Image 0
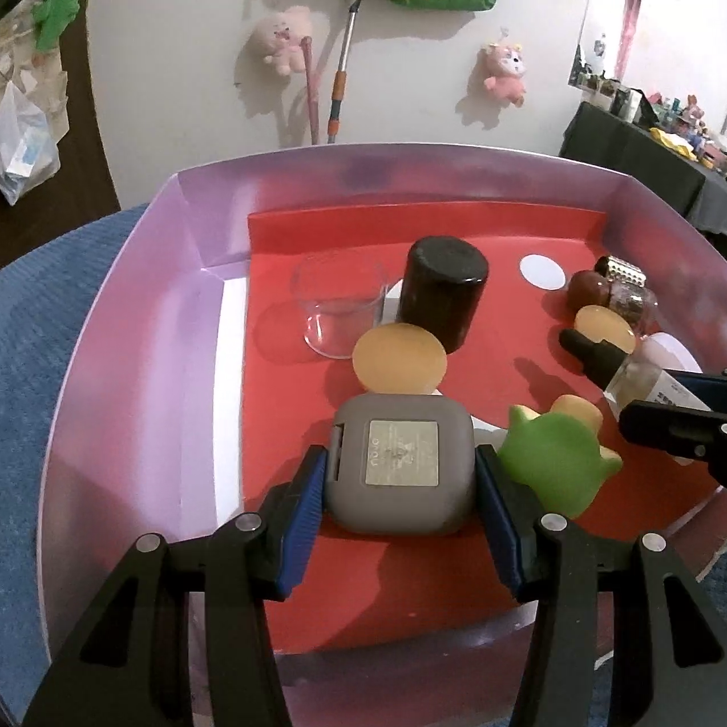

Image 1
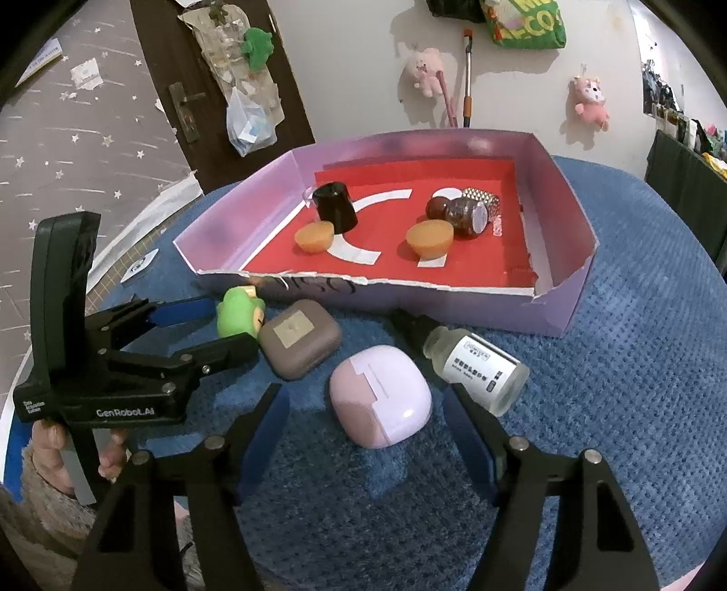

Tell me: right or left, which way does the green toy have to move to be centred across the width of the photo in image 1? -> right
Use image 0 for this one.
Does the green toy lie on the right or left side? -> right
